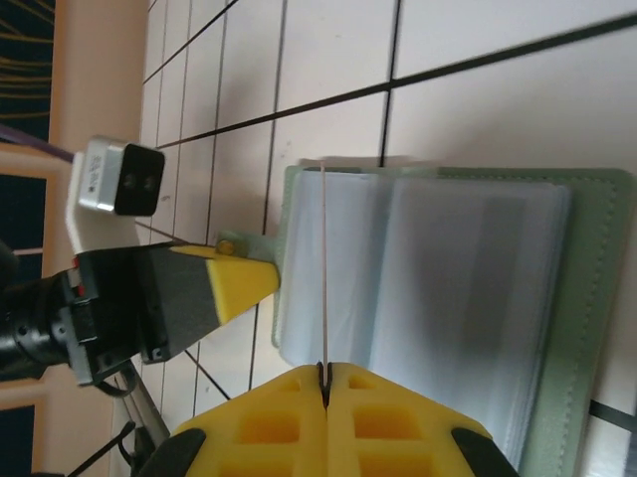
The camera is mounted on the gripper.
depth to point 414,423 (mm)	67
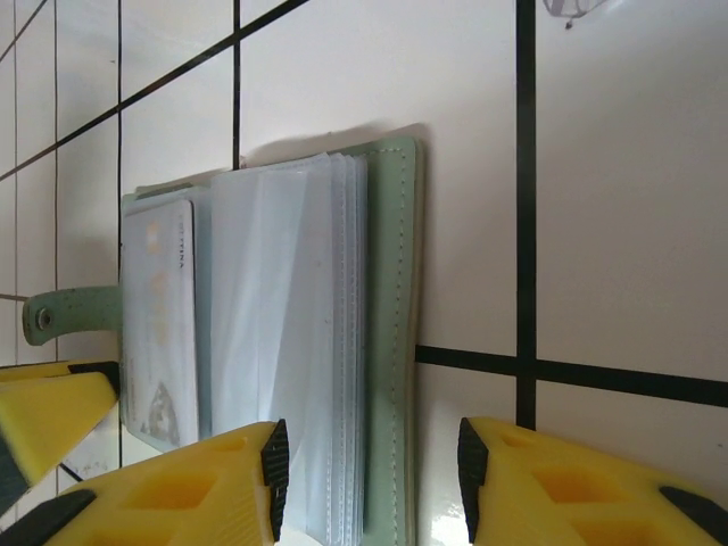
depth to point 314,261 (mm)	116
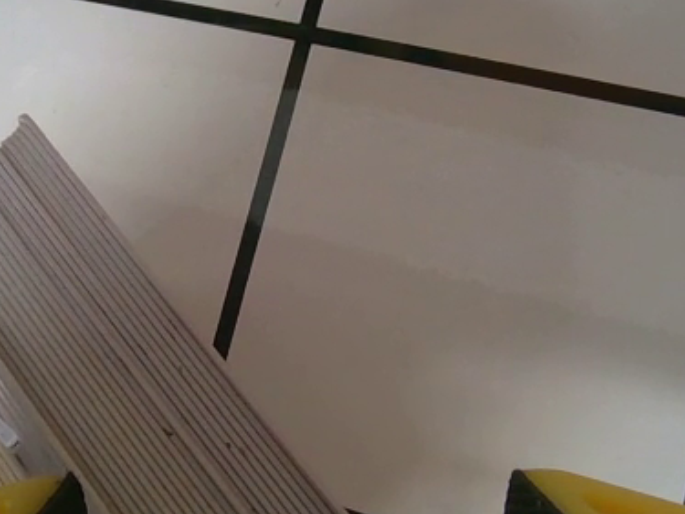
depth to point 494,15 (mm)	159
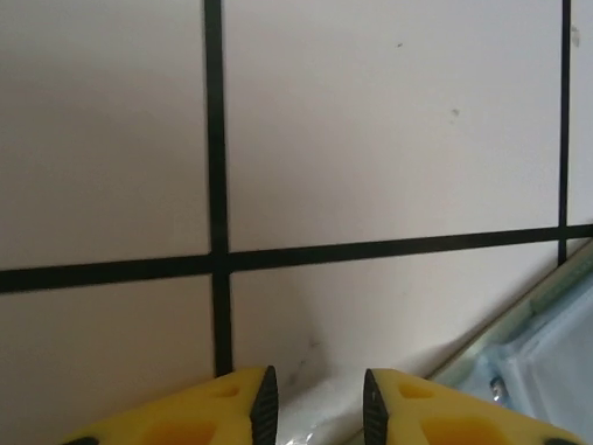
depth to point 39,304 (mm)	78
